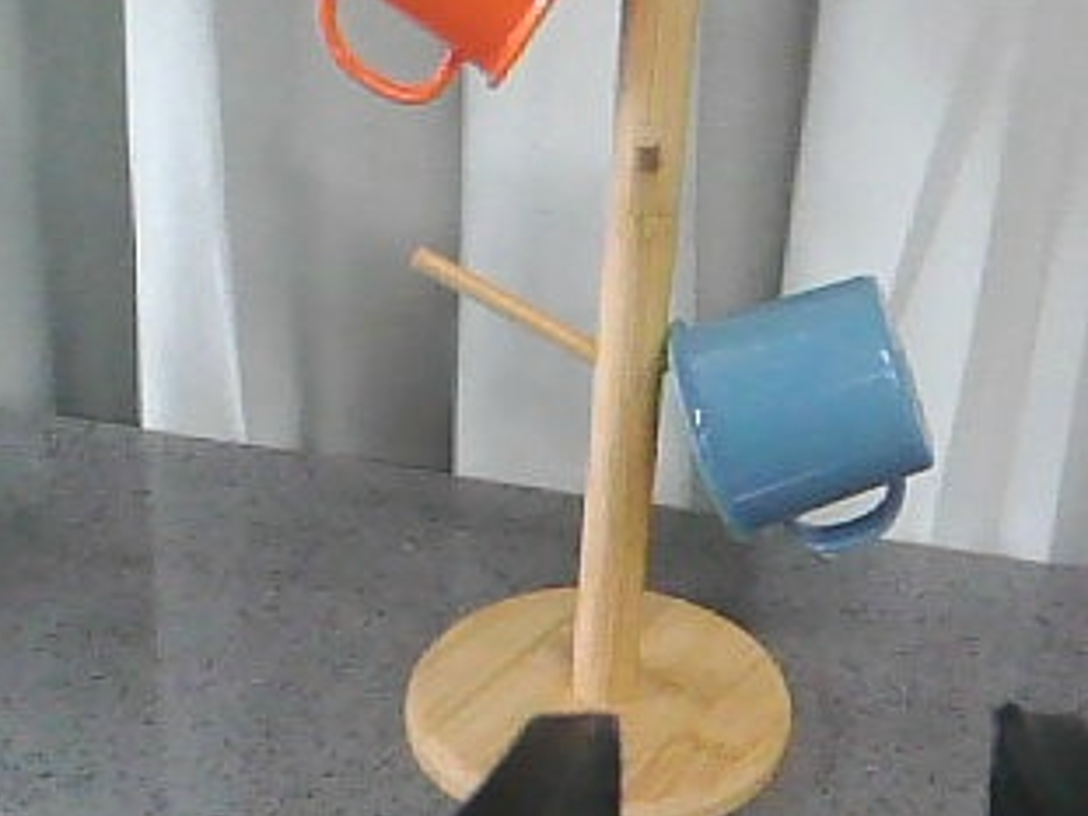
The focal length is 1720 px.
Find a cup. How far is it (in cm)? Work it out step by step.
Position in the image: (799, 400)
Opposite edges: (697, 454), (913, 394)
Apparent size = √((913 − 697)² + (454 − 394)²) = 224 px
Real size ≈ 6.9 cm
Depth = focal length × real size / apparent size = 1720 × 6.9 / 224 = 53.0 cm
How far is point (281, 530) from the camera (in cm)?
68.8
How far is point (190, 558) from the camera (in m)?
0.663
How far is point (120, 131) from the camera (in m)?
0.715
